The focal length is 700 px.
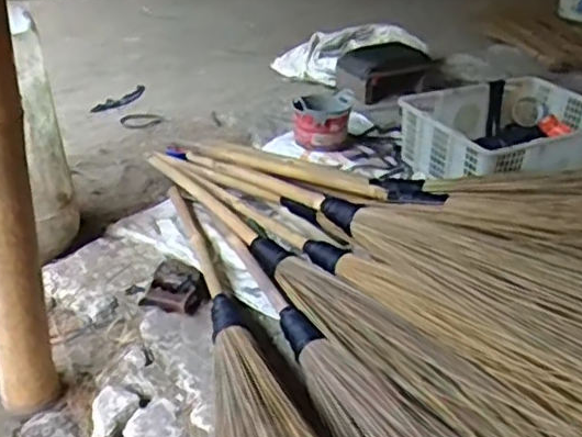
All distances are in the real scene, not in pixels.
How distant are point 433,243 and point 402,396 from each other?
0.887 feet

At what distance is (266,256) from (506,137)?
2.300 feet

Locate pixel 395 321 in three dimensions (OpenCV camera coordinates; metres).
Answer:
(0.155, 0.151, 1.035)

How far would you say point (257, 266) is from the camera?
1.246m

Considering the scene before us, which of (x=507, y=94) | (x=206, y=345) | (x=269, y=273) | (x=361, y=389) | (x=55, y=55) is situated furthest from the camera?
(x=55, y=55)

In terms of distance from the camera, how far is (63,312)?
1.208 meters

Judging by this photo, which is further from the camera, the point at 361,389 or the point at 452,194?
the point at 452,194

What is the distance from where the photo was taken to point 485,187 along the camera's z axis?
4.293ft

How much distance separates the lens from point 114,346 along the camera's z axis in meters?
1.160

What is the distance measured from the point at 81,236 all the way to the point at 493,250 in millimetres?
834

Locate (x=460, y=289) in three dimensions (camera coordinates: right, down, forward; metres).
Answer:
(0.246, 0.102, 1.015)

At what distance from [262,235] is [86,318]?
1.148ft

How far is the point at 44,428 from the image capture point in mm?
1008

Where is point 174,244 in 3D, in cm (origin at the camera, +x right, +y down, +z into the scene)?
(-22.1, 4.9, 132.0)

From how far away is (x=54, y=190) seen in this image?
1.265 metres

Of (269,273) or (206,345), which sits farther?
(269,273)

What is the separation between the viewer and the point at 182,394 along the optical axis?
1.034 meters

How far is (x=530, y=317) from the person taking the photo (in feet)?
3.059

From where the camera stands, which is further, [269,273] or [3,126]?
[269,273]

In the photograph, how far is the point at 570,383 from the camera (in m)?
0.836

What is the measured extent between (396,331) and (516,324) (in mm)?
169

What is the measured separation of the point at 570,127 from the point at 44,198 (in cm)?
116.4

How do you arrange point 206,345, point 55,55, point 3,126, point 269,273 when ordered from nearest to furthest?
point 3,126
point 206,345
point 269,273
point 55,55
